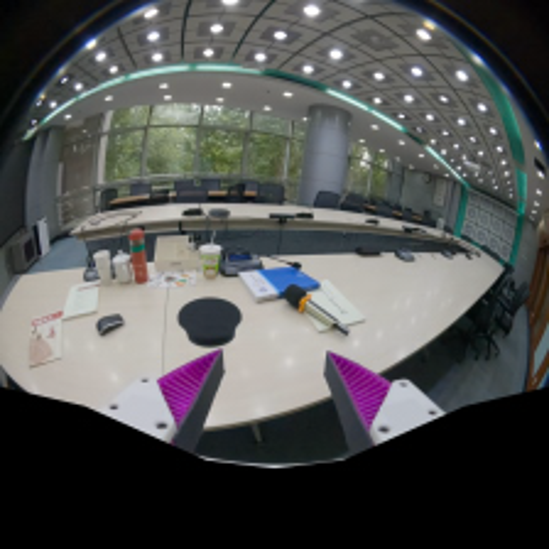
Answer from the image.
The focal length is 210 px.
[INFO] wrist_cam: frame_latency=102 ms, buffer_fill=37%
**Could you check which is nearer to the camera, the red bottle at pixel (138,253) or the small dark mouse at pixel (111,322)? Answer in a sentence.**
The nearer one is the small dark mouse.

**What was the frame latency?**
The frame latency was 102 ms.

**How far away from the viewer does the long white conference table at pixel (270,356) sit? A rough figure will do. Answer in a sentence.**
It's roughly 55 cm from the lens.

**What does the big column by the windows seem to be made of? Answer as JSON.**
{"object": "column", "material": "seems to be grey metal panels or painted concrete"}

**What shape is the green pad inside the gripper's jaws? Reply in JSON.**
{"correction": "the pads inside the jaws are purple, not green", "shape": "roughly triangular, with ridges"}

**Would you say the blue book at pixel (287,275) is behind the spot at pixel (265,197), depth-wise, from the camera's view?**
No.

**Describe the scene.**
This is a wide fisheye view of a meeting room with long pale tables, dark chairs and many ceiling lights. Bottles, papers, a round black object and other items sit on the nearest table, with two gripper jaws in front. Large windows at the back look out on green trees.

